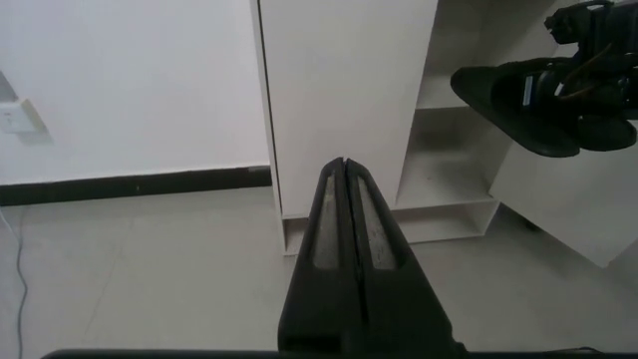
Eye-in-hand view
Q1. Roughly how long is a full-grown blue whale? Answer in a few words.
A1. About 25 to 30 metres.

Q2. Tell me if the cabinet at pixel x=344, y=90 is nearer to the camera than 200 mm. Answer yes or no.
A2. No

Q3. Pixel x=401, y=56 and pixel x=634, y=57: which is further from the camera?
A3. The farther one is pixel x=401, y=56.

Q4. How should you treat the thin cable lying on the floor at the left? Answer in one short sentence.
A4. Steer clear of it so that you don't snag or pull it.

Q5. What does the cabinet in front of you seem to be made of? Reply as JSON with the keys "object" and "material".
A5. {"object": "cabinet", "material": "painted or laminated wood board"}

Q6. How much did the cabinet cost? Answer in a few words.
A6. I can't tell from a photo.

Q7. Pixel x=152, y=314 and pixel x=253, y=209: which one is nearer to the camera?
A7. That would be pixel x=152, y=314.

